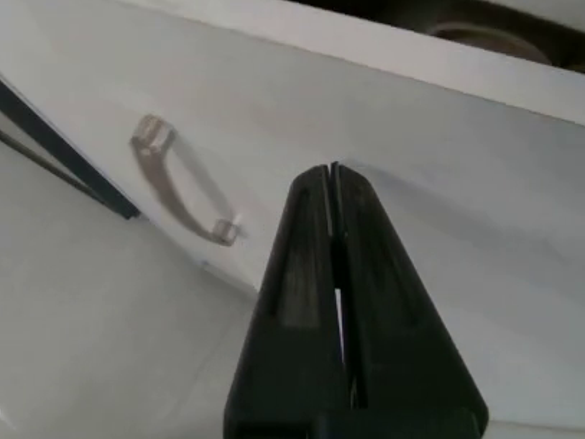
The camera sees point [91, 269] at a depth of 1.095 m.
From the lens, point [36, 226] is about 1.151 m away.
Point [52, 207] sits 1.162 m from the camera.
In the comparison between point [209, 389] and point [79, 231], the closer to the camera is point [209, 389].
